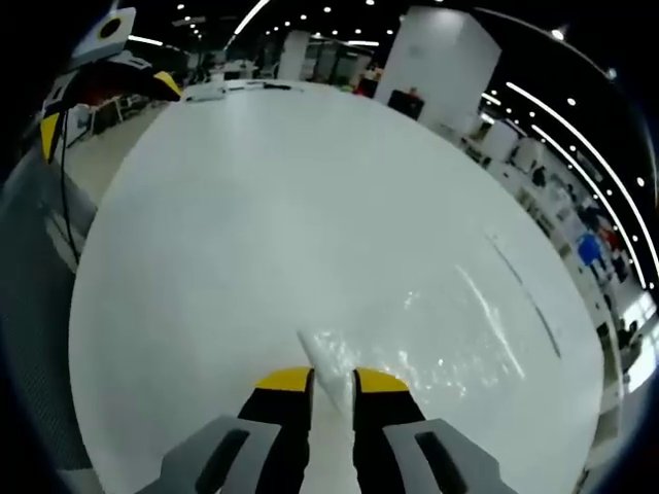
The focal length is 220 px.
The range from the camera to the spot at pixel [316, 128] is 42.6 cm.
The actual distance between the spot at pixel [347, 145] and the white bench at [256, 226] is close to 29.6 cm.
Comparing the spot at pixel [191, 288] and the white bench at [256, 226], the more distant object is the white bench at [256, 226].
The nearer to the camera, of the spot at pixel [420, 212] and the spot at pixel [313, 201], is the spot at pixel [313, 201].
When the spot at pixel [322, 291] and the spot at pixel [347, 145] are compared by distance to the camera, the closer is the spot at pixel [322, 291].
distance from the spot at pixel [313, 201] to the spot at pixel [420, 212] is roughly 15.8 cm
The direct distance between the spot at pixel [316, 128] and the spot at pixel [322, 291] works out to 41.5 cm.
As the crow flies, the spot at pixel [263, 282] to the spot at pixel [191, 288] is 6.0 cm.
